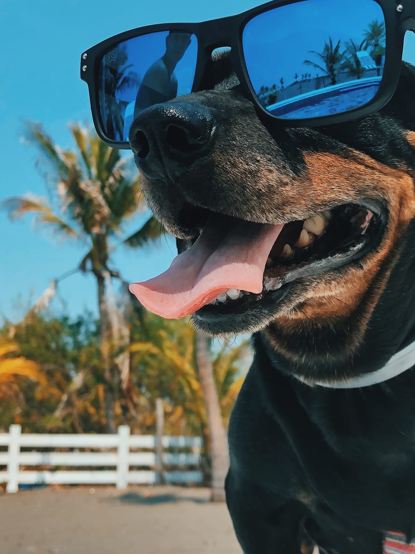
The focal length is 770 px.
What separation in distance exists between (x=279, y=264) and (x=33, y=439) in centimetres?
1773

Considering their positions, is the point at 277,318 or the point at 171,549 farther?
the point at 171,549

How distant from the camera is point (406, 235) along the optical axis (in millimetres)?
1585

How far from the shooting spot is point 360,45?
155 cm

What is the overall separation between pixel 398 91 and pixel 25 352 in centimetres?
2240

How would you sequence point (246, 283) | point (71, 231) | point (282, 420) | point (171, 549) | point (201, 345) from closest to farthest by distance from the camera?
point (246, 283), point (282, 420), point (171, 549), point (201, 345), point (71, 231)

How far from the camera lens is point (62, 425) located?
73.1 feet

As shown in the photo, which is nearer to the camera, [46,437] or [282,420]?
[282,420]

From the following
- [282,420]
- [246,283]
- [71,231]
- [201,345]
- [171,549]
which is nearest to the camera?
[246,283]

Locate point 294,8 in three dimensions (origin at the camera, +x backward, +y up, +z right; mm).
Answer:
(-1600, 563, 183)

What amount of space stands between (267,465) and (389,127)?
0.82 m

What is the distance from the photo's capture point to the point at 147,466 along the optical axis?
1946cm

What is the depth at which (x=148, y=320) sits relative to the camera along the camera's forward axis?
22814 millimetres

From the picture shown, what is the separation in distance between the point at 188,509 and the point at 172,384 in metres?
8.14

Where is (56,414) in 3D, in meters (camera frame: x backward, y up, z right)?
(-21.18, -3.73, -4.12)

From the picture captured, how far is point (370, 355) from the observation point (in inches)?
62.4

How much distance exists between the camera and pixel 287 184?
4.75 feet

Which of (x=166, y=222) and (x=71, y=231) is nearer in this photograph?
(x=166, y=222)

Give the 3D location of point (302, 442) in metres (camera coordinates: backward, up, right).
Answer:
(-1.69, -0.36, 0.21)

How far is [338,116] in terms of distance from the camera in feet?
4.86

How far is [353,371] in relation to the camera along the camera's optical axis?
1.59 m

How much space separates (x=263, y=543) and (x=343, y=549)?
194 millimetres

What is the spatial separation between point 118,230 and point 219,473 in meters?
8.26
